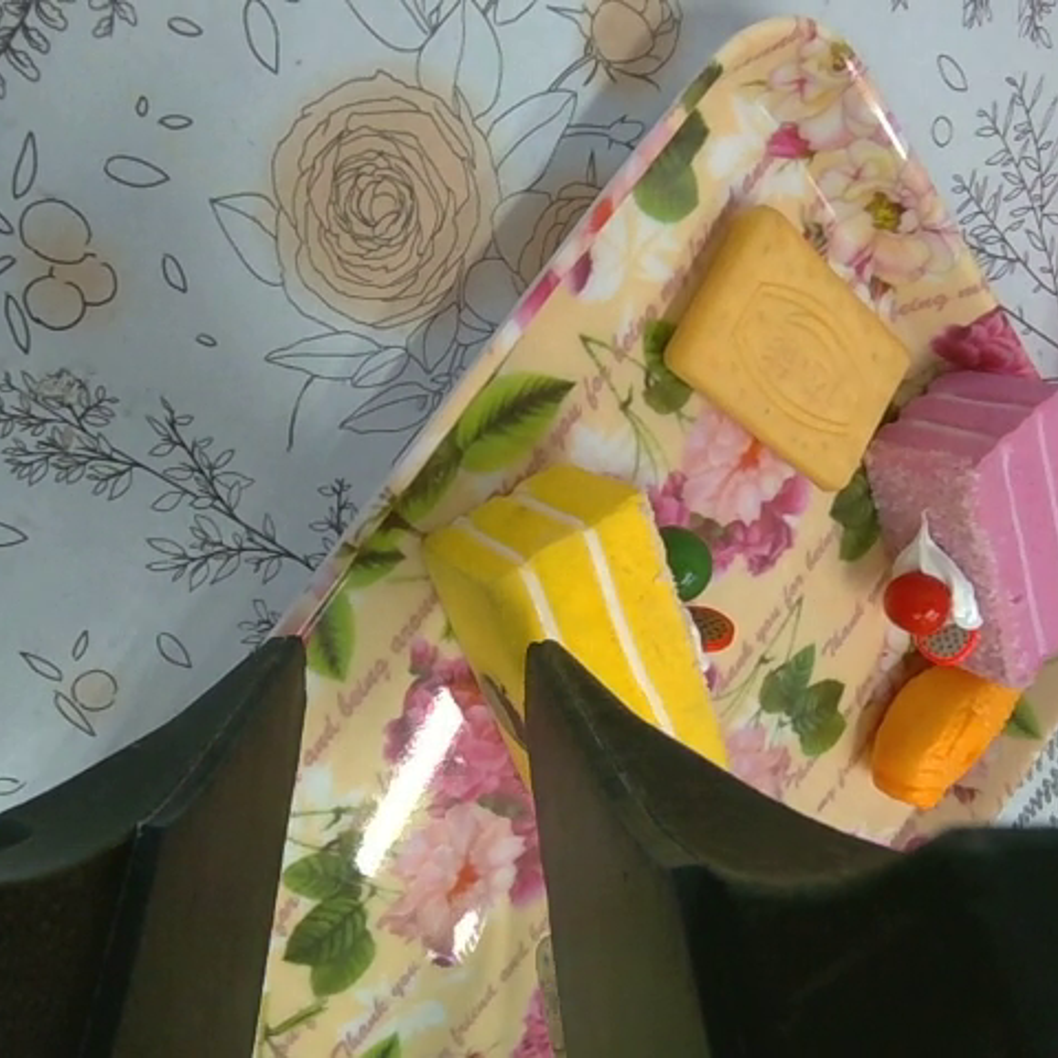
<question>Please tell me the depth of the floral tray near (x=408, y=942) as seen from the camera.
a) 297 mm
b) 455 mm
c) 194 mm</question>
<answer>c</answer>
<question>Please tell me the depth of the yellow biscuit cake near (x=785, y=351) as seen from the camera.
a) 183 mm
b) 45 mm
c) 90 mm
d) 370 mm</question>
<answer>a</answer>
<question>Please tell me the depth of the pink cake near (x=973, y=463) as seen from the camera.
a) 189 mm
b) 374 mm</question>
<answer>a</answer>
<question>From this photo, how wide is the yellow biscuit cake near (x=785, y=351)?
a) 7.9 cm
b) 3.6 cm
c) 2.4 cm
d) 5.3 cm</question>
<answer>b</answer>
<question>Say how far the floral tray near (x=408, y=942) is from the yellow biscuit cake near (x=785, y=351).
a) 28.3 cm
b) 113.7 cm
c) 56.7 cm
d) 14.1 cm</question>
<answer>d</answer>
